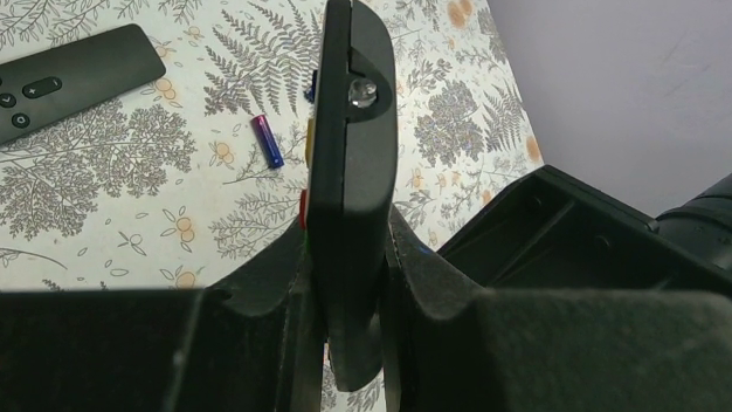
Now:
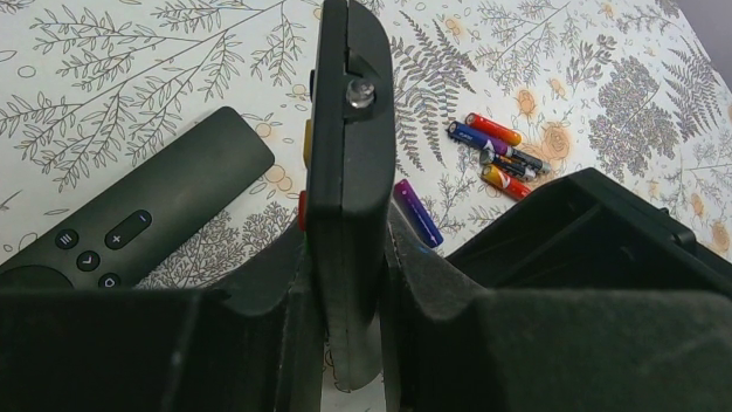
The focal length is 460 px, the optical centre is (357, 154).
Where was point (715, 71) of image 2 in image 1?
[523, 110]
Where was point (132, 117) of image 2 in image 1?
[57, 12]
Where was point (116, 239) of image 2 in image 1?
[31, 91]
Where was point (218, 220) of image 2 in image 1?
[112, 105]
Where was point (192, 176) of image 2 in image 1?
[99, 65]
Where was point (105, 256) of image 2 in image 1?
[21, 101]
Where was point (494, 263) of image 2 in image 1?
moved
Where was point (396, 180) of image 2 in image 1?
[257, 116]
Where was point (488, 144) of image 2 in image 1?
hidden
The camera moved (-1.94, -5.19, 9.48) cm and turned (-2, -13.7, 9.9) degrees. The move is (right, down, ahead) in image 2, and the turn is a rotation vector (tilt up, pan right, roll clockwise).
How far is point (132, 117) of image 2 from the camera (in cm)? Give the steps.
Match in image 1: (57, 12)
Lens distortion: small
Without the rotation = (57, 12) rotated by (2, 13.7, -9.9) degrees = (175, 51)
Disparity in y = 51 - 117 = -66 px
Pixels from centre = 51 - 154 = -103 px
Depth = (focal length * move down - pixels from centre * move ahead) / disparity = (460 * (-5.19) - (-103) * 9.48) / (-66) = (-2387.4 - (-976.44)) / (-66) = -1410.96 / (-66) = 21.4 cm
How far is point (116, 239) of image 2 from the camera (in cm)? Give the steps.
Match in image 1: (31, 91)
Lens distortion: small
Without the rotation = (31, 91) rotated by (2, 13.7, -9.9) degrees = (167, 125)
Disparity in y = 125 - 239 = -114 px
Pixels from centre = 125 - 154 = -29 px
Depth = (focal length * move down - pixels from centre * move ahead) / disparity = (460 * (-5.19) - (-29) * 9.48) / (-114) = (-2387.4 - (-274.92)) / (-114) = -2112.48 / (-114) = 18.5 cm
